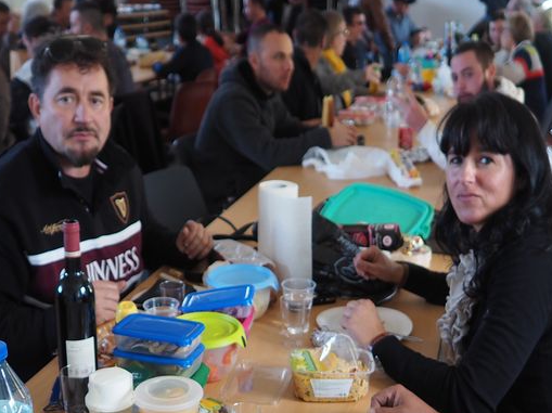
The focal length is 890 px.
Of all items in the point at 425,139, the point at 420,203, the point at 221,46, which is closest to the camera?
the point at 420,203

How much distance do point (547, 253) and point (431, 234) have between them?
0.60 metres

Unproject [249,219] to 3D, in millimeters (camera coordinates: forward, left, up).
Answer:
(3021, 88, -47)

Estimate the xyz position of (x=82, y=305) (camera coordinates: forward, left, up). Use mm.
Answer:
(1545, 338, -173)

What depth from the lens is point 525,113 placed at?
199 cm

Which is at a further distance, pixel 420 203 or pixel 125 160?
pixel 420 203

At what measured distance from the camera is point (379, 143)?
4540 millimetres

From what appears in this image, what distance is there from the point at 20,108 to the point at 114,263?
2.96 metres

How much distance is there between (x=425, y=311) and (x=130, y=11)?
8.51m

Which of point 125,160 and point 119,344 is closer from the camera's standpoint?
point 119,344

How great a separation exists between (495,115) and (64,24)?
5.64m

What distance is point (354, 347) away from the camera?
1849 millimetres

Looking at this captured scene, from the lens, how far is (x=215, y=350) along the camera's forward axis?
1.73 meters

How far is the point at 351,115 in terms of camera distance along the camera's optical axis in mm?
5137

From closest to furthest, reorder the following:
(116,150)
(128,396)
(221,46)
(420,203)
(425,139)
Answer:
(128,396)
(116,150)
(420,203)
(425,139)
(221,46)

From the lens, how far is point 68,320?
1.54 meters

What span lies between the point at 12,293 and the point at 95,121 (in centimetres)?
47

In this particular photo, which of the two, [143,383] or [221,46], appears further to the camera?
[221,46]

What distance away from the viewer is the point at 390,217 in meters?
2.96

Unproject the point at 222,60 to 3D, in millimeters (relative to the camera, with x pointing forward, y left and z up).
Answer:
(6895, 404, 1103)

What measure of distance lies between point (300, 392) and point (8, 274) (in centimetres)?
80

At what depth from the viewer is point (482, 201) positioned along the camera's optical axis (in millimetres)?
1948

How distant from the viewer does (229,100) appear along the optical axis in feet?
13.0
